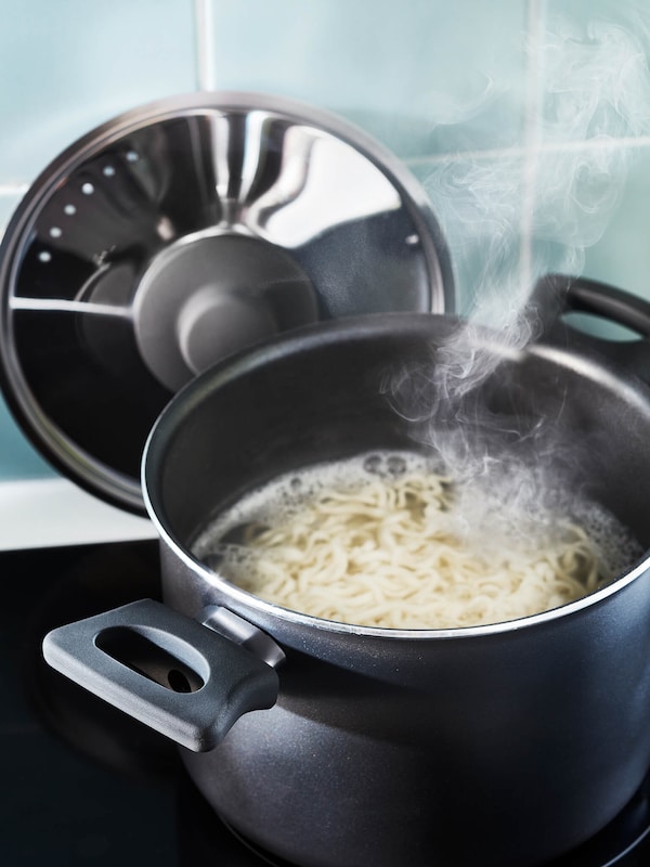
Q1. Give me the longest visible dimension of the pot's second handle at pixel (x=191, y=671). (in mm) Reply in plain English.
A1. The longest side of the pot's second handle at pixel (x=191, y=671) is approximately 91mm.

